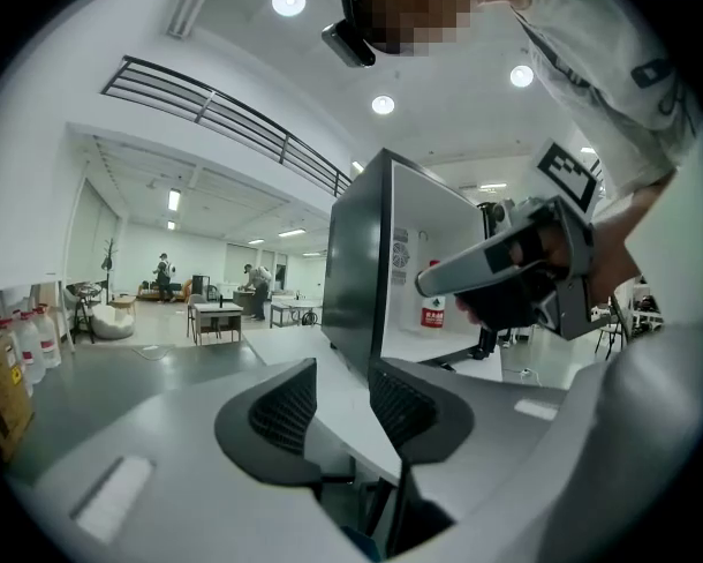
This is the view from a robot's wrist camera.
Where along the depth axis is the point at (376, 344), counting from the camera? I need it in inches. I'd say 11.3 in.
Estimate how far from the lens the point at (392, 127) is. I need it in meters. Depth: 4.043 m.
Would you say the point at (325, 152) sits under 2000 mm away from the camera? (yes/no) No.
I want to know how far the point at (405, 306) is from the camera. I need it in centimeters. Depth: 58.3 cm.
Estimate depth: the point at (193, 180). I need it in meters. Maybe 1.975 m.
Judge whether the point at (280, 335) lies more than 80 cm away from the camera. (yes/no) No.
